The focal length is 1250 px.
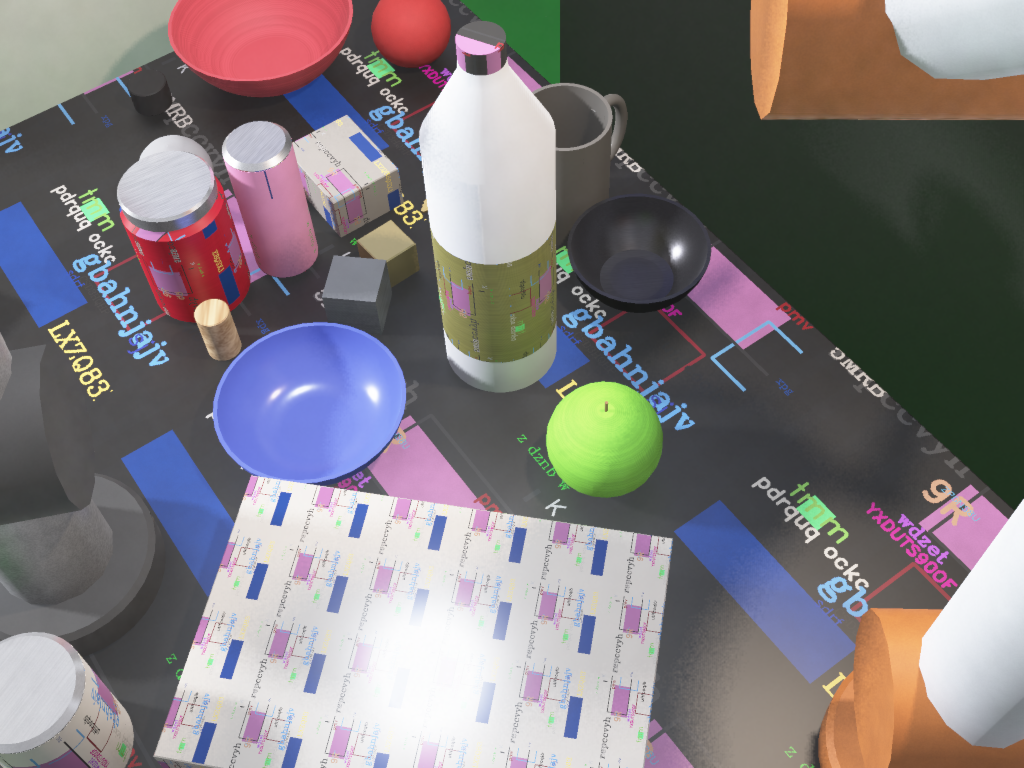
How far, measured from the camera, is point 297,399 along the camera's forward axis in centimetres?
96.7

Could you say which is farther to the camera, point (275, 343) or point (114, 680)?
point (275, 343)

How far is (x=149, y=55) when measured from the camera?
1360 mm

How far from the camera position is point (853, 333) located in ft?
4.41

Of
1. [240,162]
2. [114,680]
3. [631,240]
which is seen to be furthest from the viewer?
[631,240]

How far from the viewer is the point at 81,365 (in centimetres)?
99.8

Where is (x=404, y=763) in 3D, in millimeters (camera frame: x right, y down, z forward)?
(-65, 229, 752)

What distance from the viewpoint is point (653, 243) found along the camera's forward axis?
1038 mm

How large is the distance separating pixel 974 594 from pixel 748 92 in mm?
809

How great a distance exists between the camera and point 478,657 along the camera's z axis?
789mm

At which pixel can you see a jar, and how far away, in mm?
(183, 233), 929 mm

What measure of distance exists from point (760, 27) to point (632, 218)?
0.54 meters

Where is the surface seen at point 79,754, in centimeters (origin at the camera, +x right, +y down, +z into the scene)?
(-26.0, 22.3, 75.1)

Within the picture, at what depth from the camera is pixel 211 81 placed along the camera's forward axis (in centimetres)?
111.3

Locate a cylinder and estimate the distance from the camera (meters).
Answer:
(149, 92), 1.137 meters

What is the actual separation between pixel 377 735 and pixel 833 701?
0.943 ft

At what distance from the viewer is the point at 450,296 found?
89.3cm

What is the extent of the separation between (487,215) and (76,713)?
1.281ft

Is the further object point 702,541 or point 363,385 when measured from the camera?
point 363,385
